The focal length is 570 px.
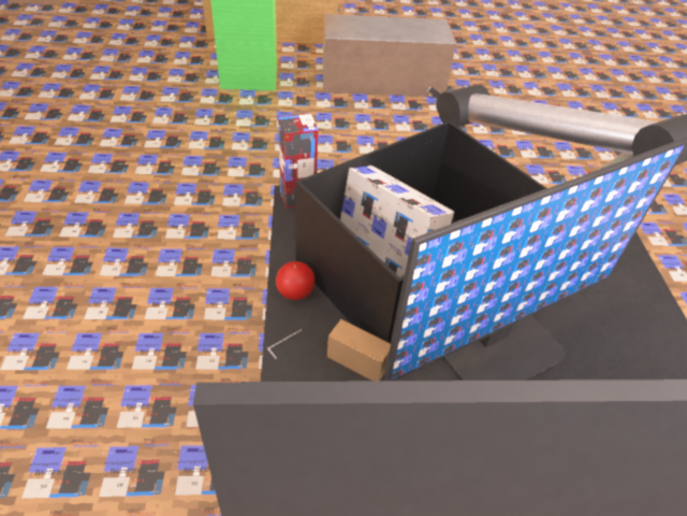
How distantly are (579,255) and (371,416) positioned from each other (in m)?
0.66

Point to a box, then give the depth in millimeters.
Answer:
(389, 214), 1055 millimeters

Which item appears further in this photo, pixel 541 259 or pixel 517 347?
pixel 517 347

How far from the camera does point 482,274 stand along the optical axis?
849 millimetres

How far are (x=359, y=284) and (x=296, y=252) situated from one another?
0.22 metres

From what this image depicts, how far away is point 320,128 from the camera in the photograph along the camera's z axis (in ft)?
8.81

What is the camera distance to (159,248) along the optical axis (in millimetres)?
2078

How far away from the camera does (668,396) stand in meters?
0.47

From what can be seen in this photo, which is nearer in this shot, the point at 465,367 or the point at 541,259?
the point at 541,259

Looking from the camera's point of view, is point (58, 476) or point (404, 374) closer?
point (404, 374)

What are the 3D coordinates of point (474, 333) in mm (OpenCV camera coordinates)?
(228, 132, 983)

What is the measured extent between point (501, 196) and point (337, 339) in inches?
18.84

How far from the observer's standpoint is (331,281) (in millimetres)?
1110

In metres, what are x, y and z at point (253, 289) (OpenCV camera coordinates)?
(-0.310, 0.110, 1.969)

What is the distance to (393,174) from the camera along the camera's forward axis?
1227 mm

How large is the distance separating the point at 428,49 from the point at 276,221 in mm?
1825

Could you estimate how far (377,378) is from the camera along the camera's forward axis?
1013 millimetres

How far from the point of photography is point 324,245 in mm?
1070

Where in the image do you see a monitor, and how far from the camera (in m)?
(519, 271), 0.906 m
